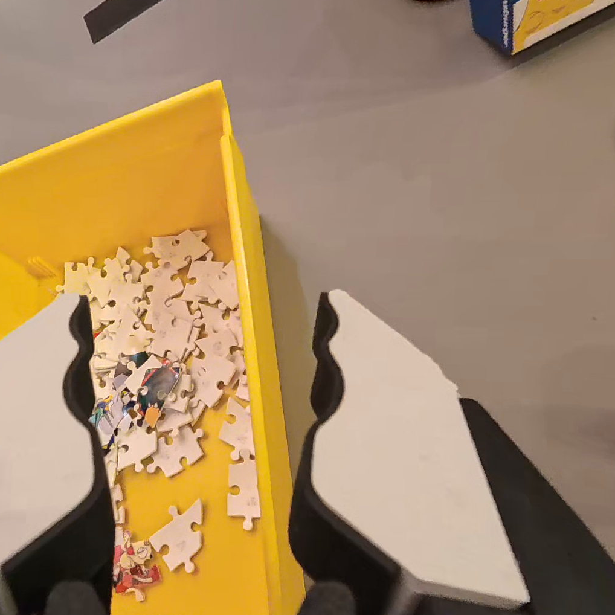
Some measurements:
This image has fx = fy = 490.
In this photo, of the surface at (282, 420) and the surface at (282, 29), the one closer to the camera is the surface at (282, 420).
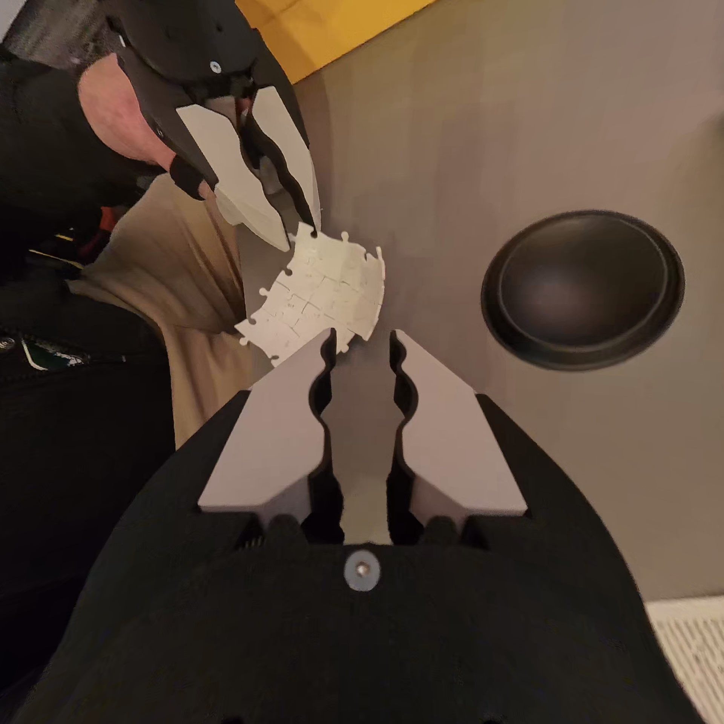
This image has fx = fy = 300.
In this photo, of the surface at (637, 550) and the surface at (357, 97), the one closer to the camera is the surface at (637, 550).
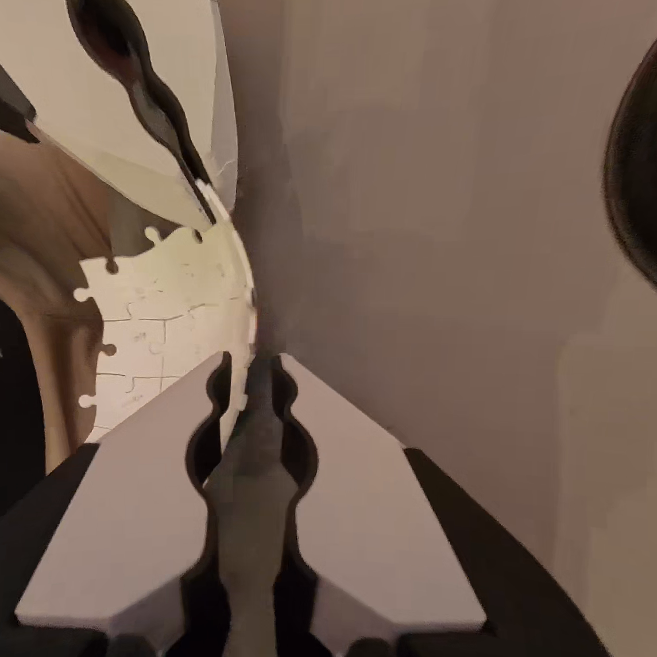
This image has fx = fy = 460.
In this photo, of the surface at (122, 51) and the surface at (164, 550), the one closer to the camera is the surface at (164, 550).
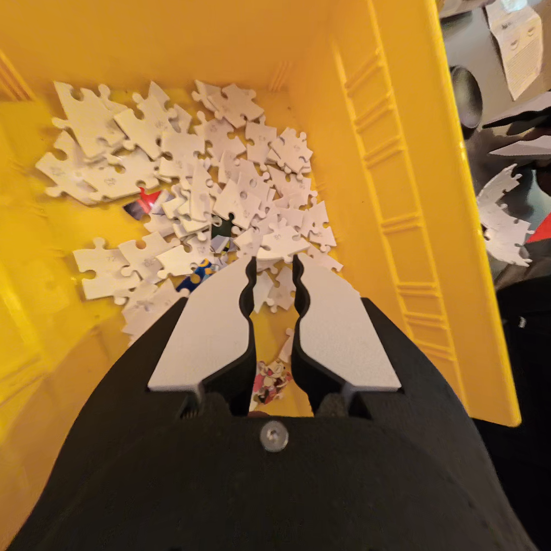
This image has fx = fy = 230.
In this photo, of the surface at (382, 255) and the surface at (544, 491), the one closer to the camera is the surface at (382, 255).
